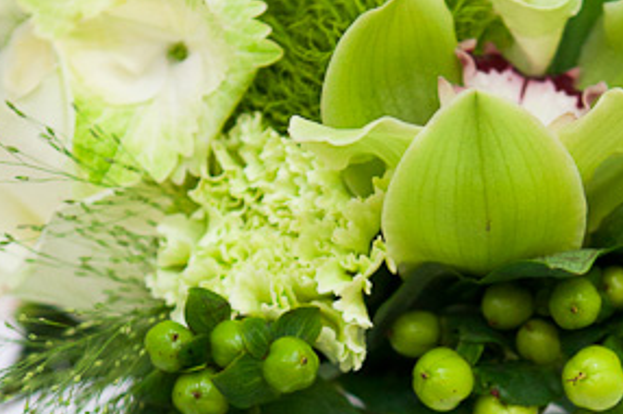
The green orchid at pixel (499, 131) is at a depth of 43.0 cm.
